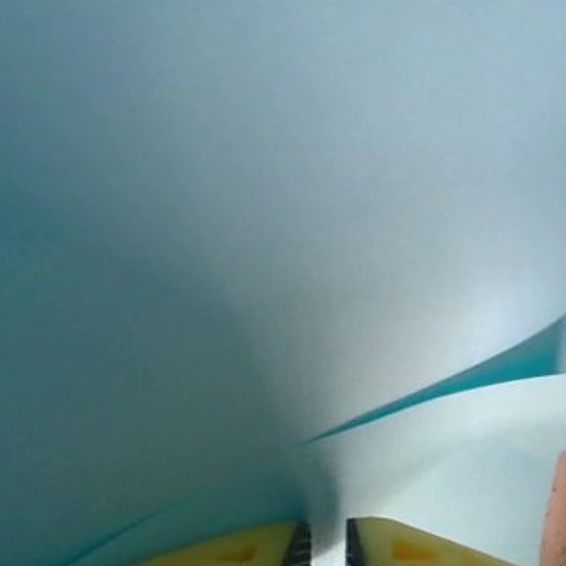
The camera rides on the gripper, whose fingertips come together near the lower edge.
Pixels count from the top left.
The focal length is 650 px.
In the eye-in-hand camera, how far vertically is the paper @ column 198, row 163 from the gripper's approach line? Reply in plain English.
In the wrist camera image, the vertical offset of the paper @ column 198, row 163 from the gripper's pointing line is 5.7 centimetres up.
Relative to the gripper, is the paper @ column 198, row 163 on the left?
Yep
